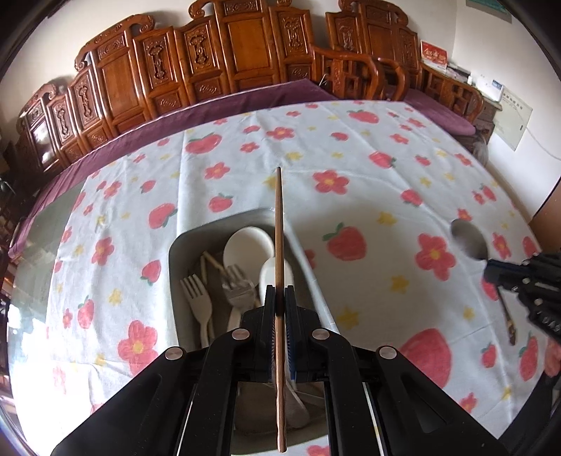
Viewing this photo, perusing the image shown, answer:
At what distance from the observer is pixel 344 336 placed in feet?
0.63

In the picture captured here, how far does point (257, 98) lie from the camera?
80.2cm

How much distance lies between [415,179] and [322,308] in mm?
296

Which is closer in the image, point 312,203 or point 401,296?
point 401,296

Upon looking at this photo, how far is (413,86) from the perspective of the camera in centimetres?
98.4

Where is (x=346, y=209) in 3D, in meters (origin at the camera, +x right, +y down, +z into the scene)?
(0.089, -0.039, 0.279)

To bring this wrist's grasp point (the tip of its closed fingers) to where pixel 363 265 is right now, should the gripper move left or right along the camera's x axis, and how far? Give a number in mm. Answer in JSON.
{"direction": "right", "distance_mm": 96}

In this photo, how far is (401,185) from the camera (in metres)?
0.30

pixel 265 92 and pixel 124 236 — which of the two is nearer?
pixel 124 236

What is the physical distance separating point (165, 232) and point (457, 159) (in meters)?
0.61

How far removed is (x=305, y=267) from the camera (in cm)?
18.0

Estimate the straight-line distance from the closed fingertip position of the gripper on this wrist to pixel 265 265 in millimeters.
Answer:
79

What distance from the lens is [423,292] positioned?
0.20 m

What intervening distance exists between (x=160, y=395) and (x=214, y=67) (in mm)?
1204

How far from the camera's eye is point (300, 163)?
1.105ft

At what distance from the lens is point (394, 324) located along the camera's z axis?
0.19 meters

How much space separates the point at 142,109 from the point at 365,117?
107.3 centimetres

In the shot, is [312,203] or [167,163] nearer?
[312,203]

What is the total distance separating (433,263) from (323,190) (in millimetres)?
184

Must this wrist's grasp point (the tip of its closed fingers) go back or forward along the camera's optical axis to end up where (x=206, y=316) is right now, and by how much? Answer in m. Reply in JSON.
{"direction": "forward", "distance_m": 0.062}

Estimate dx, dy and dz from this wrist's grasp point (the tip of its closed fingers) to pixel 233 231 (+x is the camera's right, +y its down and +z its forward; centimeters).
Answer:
(-5.0, -4.2, 9.7)

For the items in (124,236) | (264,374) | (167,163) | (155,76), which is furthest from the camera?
(155,76)

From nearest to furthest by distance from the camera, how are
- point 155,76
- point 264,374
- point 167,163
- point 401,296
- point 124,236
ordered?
point 264,374 → point 401,296 → point 124,236 → point 167,163 → point 155,76

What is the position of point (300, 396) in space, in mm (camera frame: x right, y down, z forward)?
(19, 146, 159)

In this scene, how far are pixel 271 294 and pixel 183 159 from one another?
0.38 metres

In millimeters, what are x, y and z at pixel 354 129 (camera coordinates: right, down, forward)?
(160, -234, 402)

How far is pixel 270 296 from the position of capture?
0.367 ft
